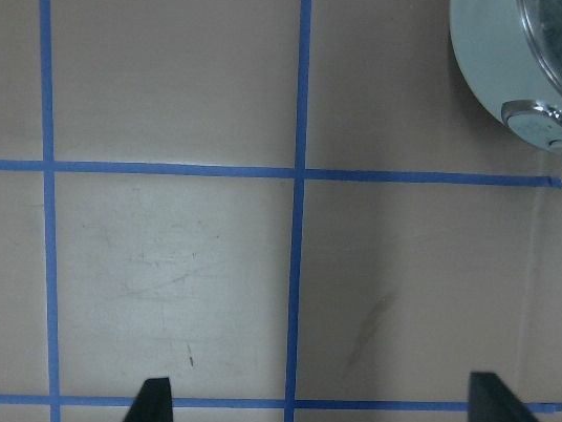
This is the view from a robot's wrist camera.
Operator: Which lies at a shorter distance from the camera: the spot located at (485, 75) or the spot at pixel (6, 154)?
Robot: The nearer one is the spot located at (485, 75).
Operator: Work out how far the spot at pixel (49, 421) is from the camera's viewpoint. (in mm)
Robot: That's 500mm.
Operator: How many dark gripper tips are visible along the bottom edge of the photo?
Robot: Two.
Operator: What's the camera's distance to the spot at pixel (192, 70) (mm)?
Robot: I'd say 456mm.
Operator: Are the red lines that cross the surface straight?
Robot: The lines are straight, but they are blue, not red.
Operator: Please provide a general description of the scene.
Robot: The photo shows a plain beige-grey surface divided into a grid by straight blue lines, with a few faint marks on it. A rounded, pale green object with a shiny part is partly visible in the upper right corner. Dark gripper tips appear along the bottom edge.
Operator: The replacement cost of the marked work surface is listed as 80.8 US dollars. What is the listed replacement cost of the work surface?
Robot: 80.8 US dollars.
